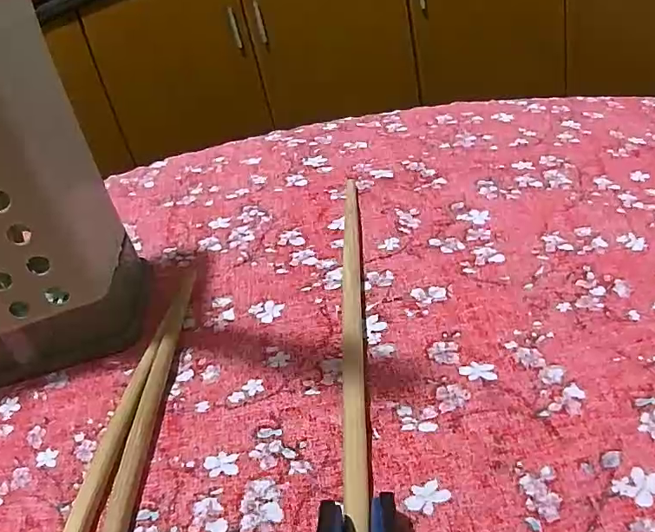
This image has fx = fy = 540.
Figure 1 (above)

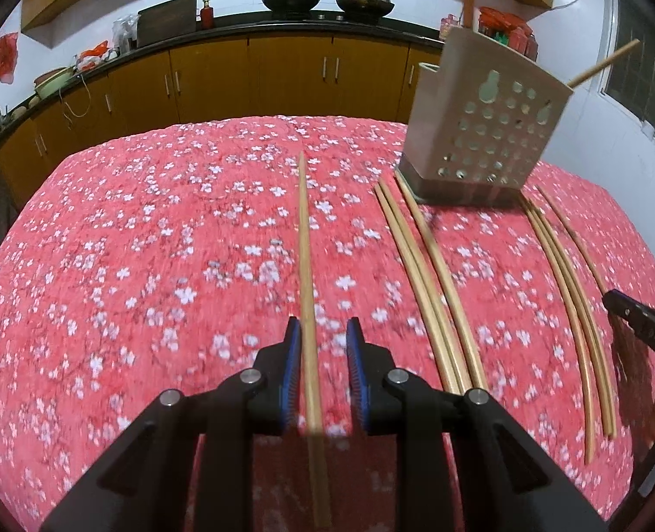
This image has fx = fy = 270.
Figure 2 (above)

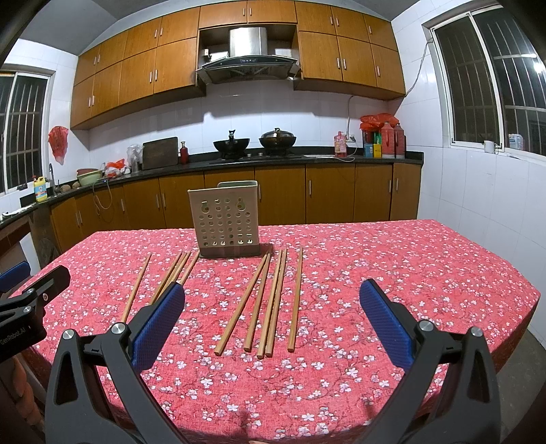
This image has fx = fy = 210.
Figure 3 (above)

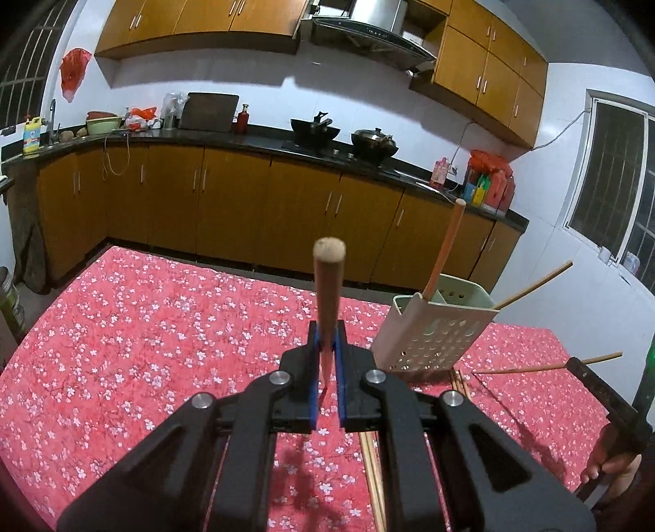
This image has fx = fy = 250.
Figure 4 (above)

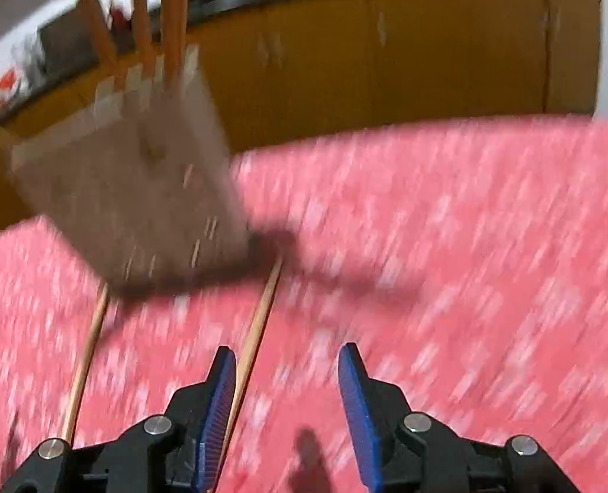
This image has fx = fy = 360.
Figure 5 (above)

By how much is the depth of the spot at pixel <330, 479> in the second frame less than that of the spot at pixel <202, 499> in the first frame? 48 millimeters.
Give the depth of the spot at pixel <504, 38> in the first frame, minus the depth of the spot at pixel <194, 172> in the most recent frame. 1052 millimeters.
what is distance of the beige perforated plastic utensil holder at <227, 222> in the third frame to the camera 399 millimeters.
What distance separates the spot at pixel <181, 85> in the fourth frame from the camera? 1293 millimeters.
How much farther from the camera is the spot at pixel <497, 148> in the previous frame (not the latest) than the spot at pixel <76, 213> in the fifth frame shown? 1558 millimeters.
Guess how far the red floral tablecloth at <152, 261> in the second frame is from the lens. 147 millimeters.
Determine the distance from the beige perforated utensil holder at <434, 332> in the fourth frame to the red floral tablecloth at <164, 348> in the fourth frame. 321 millimeters.
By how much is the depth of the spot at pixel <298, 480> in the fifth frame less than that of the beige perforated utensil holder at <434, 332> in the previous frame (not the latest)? 113 millimeters.
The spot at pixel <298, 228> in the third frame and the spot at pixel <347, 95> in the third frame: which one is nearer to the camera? The spot at pixel <298, 228> in the third frame.
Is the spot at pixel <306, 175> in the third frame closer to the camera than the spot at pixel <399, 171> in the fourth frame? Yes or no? Yes.
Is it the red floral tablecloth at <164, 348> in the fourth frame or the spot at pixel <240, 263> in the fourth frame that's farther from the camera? The spot at pixel <240, 263> in the fourth frame.
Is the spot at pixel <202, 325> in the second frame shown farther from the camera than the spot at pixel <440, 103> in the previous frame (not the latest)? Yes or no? No.
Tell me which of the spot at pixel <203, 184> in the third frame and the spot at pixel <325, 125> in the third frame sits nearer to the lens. The spot at pixel <203, 184> in the third frame.
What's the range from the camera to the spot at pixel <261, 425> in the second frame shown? 64 millimeters.
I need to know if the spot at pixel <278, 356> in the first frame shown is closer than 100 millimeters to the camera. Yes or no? No.
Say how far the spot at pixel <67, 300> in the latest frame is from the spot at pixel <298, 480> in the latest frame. 256 millimeters.
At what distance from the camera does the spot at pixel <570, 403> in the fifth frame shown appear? 137 millimeters.
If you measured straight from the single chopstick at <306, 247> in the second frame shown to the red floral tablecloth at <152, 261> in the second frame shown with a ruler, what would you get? 103 millimeters.
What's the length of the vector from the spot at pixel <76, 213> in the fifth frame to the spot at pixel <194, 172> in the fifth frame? 86 millimeters.
